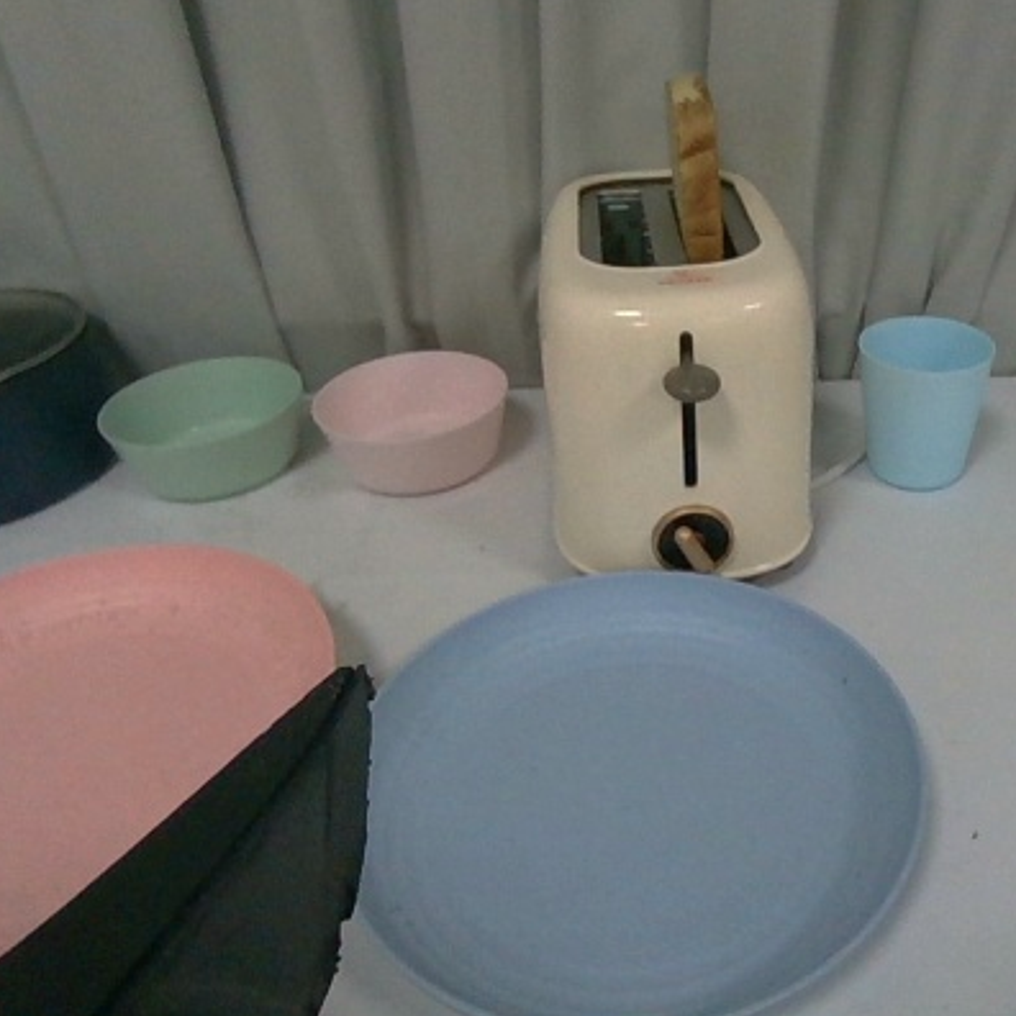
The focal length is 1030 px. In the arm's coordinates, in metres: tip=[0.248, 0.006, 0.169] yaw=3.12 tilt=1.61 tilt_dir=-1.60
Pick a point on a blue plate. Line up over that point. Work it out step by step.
Blue plate: pixel (637, 806)
Going straight down, the gripper lands: below the image
Offset right in the image ≈ -0.027 m
Offset up in the image ≈ 0.212 m
Image right, in the arm's axes = (cos(yaw), sin(yaw)) = (cos(3.12), sin(3.12)) = (-1.000, 0.022)
Image up, in the arm's axes = (-sin(yaw), cos(yaw)) = (-0.022, -1.000)
Move = offset right × image right + offset up × image up = -0.027 × (-1.000, 0.022) + 0.212 × (-0.022, -1.000) = (0.022, -0.213) m
Goal = tip + move = (0.248, 0.006) + (0.022, -0.213) = (0.270, -0.207) m
Distance to move = √(0.022² + (-0.213)²) = 0.214 m
Lined up before moving (within 0.02 m)? 0.214 ≥ 0.02, so no
